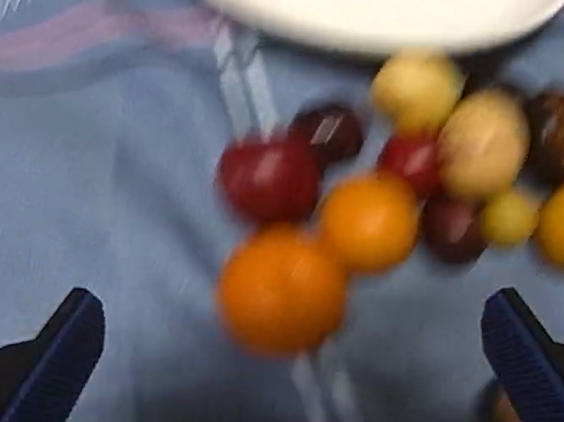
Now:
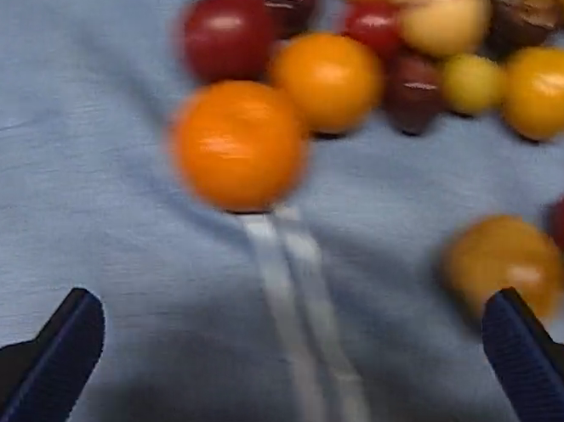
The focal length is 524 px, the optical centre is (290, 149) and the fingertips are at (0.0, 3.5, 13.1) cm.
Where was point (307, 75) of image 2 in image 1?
[349, 228]
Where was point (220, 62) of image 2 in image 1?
[261, 209]
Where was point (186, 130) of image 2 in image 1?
[228, 278]
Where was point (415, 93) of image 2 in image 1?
[453, 238]
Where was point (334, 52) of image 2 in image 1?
[375, 200]
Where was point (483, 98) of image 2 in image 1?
[518, 230]
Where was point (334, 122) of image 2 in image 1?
[373, 267]
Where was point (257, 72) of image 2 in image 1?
[297, 215]
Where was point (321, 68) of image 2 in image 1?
[363, 220]
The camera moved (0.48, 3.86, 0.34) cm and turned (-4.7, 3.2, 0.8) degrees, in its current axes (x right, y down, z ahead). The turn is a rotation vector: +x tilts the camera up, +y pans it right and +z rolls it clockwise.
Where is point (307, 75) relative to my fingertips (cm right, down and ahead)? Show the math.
Match in image 1: (349, 228)
Lens distortion: small
Without the rotation = (349, 228) rotated by (4.7, -3.2, -0.8) degrees = (320, 184)
Parallax in y = 184 − 75 = 109 px
Pixels from centre = 184 − 149 = 35 px
Depth = (focal length × move down − pixels from centre × move ahead) ÷ parallax = (524 × 3.86 − 35 × 0.34) ÷ 109 = (2022.64 − 11.9) ÷ 109 = 2010.74 ÷ 109 = 18.4 cm
Right of the camera = (x − centre x) × depth ÷ focal length = (307 − 290) × 18.4 ÷ 524 = 0.6 cm
Down from the camera = (y − centre y) × depth ÷ focal length = (75 − 149) × 18.4 ÷ 524 = -2.6 cm
Offset = (right, down, depth) − fingertips = (0.6, -2.6, 18.4) − (0.0, 3.5, 13.1) = (0.6, -6.1, 5.3) cm
Would the fingertips close on that exact spot? no
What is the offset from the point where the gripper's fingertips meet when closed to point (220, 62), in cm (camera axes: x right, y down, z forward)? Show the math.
Match in image 1: (261, 209)
Lens distortion: small
Without the rotation = (261, 209) rotated by (4.7, -3.2, -0.8) degrees = (232, 167)
Parallax in y = 167 − 62 = 105 px
Pixels from centre = 167 − 149 = 18 px
Depth = (focal length × move down − pixels from centre × move ahead) ÷ parallax = (524 × 3.86 − 18 × 0.34) ÷ 105 = (2022.64 − 6.12) ÷ 105 = 2016.52 ÷ 105 = 19.2 cm
Right of the camera = (x − centre x) × depth ÷ focal length = (220 − 290) × 19.2 ÷ 524 = -2.6 cm
Down from the camera = (y − centre y) × depth ÷ focal length = (62 − 149) × 19.2 ÷ 524 = -3.2 cm
Offset = (right, down, depth) − fingertips = (-2.6, -3.2, 19.2) − (0.0, 3.5, 13.1) = (-2.6, -6.7, 6.1) cm
Would the fingertips close on that exact spot? no
